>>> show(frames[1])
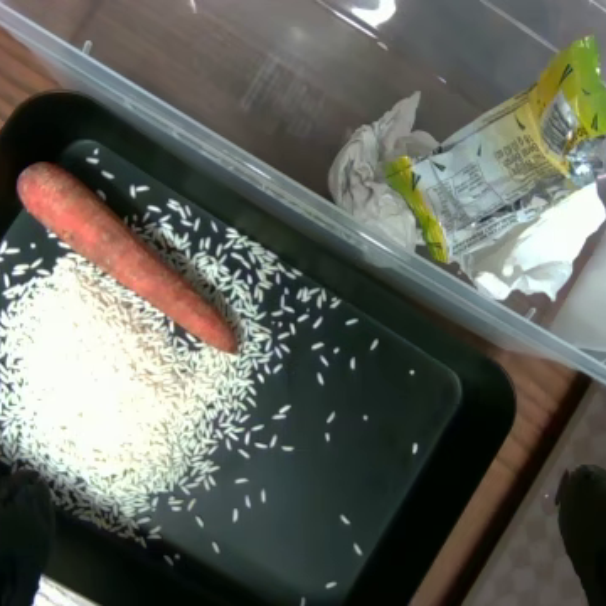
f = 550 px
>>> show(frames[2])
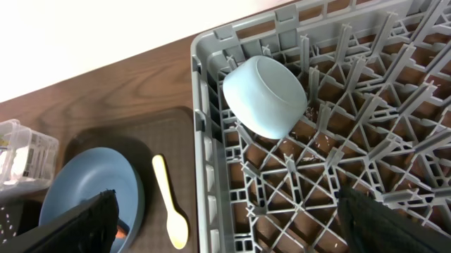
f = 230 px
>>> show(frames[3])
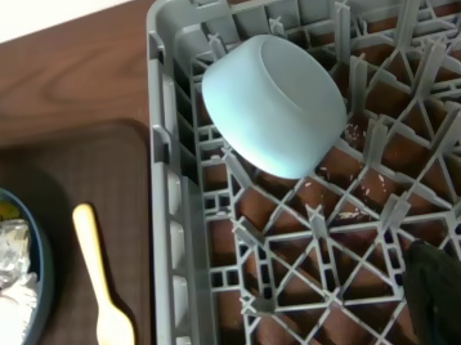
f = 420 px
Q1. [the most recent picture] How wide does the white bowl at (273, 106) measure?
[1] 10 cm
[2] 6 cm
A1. [1]

